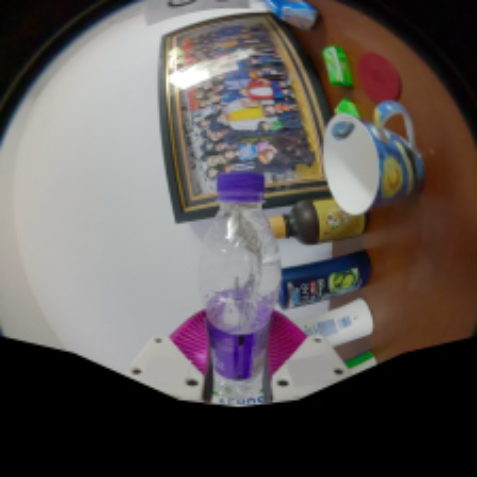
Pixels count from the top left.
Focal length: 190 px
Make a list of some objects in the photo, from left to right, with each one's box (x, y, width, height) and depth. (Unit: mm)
1. brown bottle: [268, 198, 98, 47]; 254 mm
2. dark blue bottle: [279, 251, 92, 58]; 264 mm
3. white tube: [294, 298, 79, 49]; 256 mm
4. blue mug: [324, 100, 102, 115]; 108 mm
5. green packet: [334, 98, 26, 21]; 193 mm
6. green packet: [345, 351, 30, 17]; 224 mm

